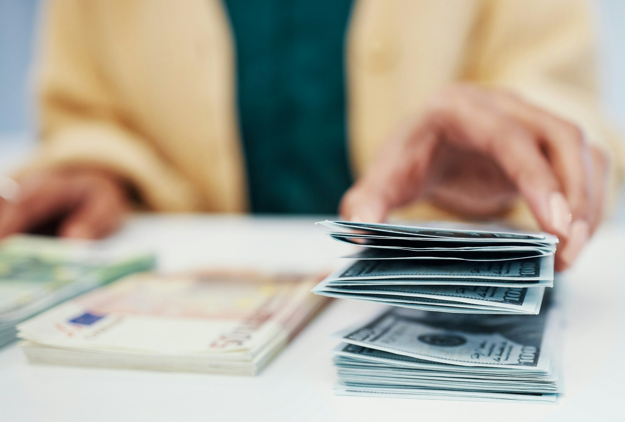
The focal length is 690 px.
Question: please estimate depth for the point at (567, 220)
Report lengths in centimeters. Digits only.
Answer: 22.4

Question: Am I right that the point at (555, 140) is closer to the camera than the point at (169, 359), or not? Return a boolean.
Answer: False

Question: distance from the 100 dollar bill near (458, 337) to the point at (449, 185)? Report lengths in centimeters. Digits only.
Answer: 12.4

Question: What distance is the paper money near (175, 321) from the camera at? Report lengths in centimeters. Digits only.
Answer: 23.4

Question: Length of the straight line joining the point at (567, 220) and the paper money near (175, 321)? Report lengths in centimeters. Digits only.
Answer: 13.4

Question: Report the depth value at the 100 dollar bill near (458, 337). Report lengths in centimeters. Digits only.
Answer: 21.6

